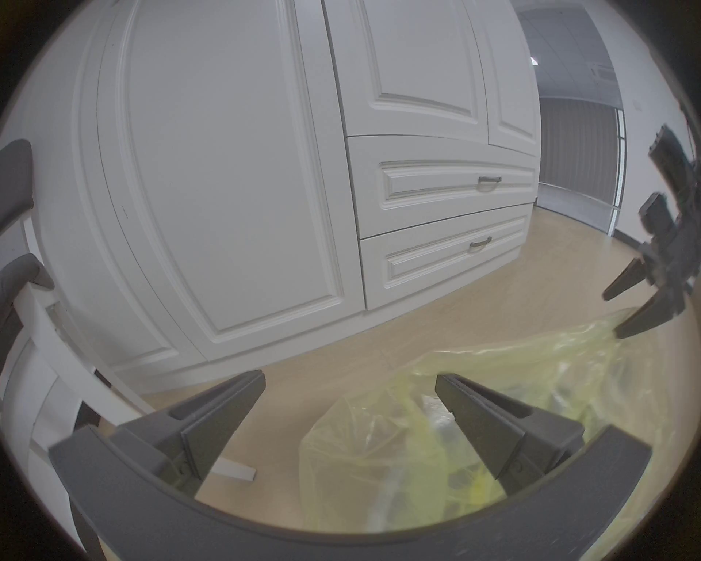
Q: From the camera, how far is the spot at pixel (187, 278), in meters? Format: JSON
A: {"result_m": 0.268}
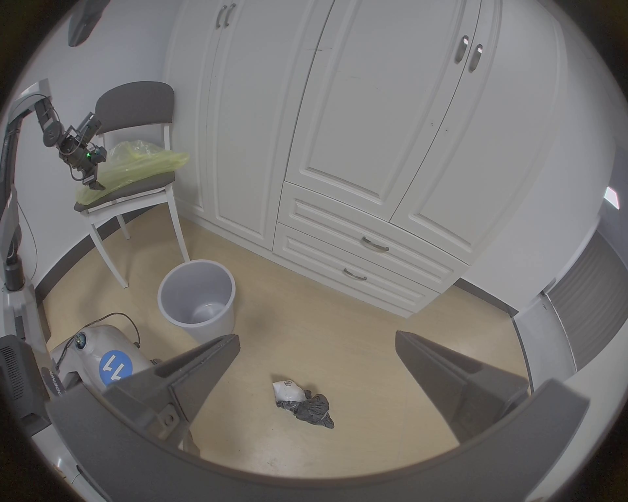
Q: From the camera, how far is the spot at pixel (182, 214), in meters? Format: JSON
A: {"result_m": 0.910}
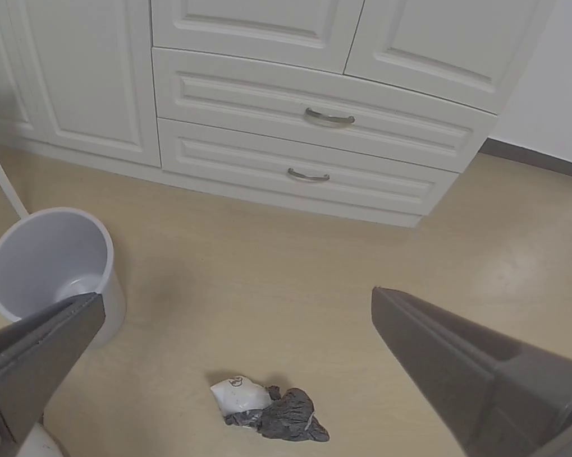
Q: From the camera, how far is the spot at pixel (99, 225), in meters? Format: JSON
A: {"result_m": 0.450}
